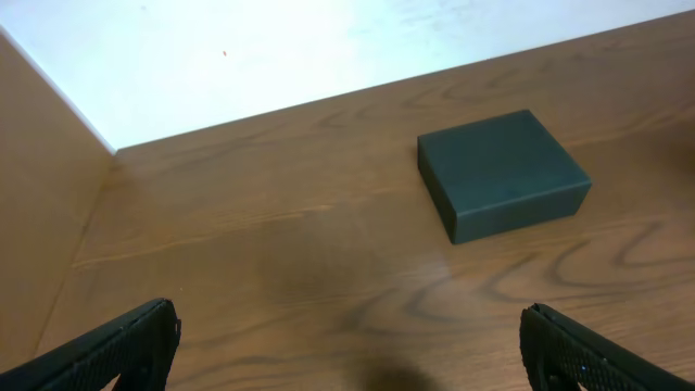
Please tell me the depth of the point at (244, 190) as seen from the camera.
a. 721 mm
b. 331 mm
a.
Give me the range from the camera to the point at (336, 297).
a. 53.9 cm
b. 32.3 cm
a.
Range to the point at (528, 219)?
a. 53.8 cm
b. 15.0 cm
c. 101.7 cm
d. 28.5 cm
a.
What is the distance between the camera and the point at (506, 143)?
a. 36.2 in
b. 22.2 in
b.
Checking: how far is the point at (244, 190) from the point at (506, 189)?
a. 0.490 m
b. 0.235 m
a.
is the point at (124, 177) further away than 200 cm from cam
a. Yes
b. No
b.
